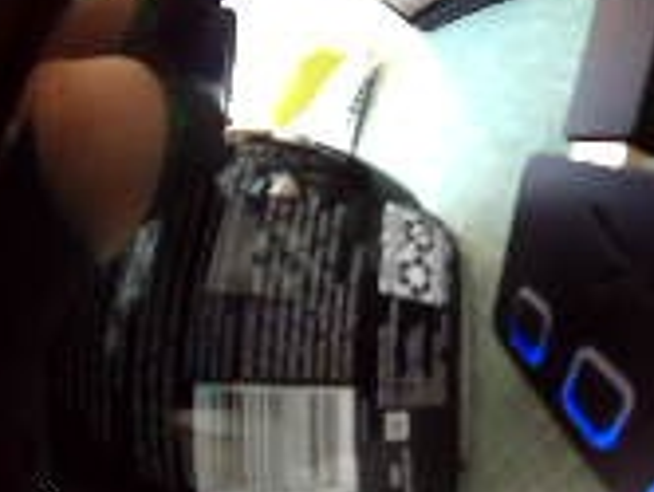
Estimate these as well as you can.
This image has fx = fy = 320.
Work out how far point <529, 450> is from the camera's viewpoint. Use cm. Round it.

6 centimetres

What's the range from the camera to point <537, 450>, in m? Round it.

0.05 metres

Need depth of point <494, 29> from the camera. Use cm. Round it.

14 centimetres

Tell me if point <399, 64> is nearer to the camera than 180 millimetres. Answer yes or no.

no

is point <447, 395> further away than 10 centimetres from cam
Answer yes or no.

no

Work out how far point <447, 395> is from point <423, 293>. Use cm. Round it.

3 centimetres

